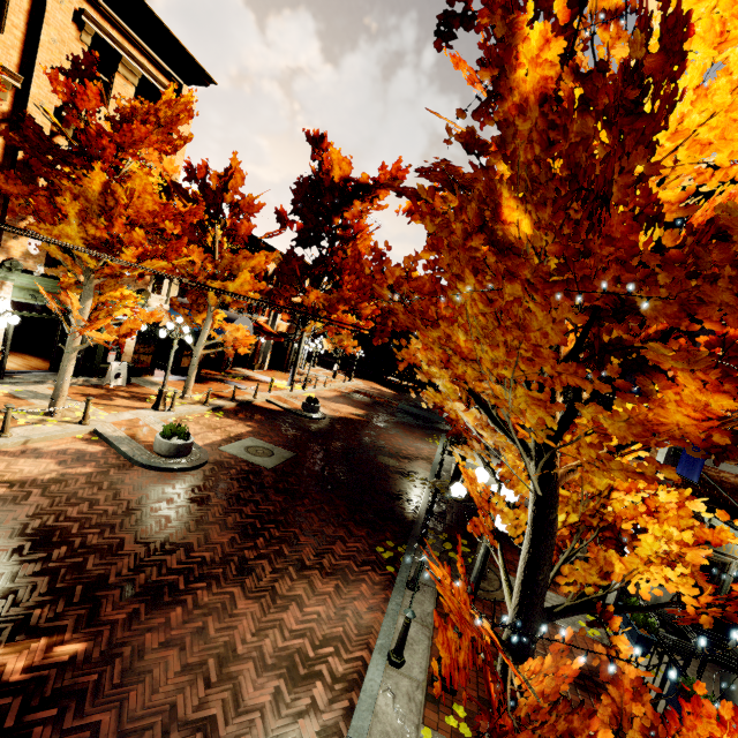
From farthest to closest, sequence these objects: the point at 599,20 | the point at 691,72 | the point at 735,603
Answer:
the point at 599,20 > the point at 735,603 > the point at 691,72

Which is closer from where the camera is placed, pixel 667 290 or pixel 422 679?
pixel 667 290

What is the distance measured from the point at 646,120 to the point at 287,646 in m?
7.33

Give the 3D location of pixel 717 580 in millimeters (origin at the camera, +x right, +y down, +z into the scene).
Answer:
(7740, 4695, 8188)

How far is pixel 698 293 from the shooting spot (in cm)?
195

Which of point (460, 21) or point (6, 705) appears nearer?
point (460, 21)

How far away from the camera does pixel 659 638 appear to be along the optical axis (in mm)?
6719

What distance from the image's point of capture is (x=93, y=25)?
12.0m

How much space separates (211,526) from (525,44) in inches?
366

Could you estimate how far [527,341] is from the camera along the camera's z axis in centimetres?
246

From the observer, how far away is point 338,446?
53.8ft

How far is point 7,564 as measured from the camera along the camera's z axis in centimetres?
587

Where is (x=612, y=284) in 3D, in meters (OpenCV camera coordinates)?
(1.50, -0.52, 2.28)

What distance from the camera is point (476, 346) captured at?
2861mm

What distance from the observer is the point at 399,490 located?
13359 mm

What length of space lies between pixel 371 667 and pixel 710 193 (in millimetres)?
18479

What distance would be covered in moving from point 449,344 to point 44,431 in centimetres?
1203

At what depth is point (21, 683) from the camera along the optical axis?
4348 mm

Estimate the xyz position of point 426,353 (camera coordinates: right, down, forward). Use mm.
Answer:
(533, -145, 3443)

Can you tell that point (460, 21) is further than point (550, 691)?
Yes

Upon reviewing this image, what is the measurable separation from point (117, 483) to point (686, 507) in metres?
10.6

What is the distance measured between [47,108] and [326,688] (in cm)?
1688

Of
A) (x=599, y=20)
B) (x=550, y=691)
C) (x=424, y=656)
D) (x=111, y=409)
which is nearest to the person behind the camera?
(x=550, y=691)
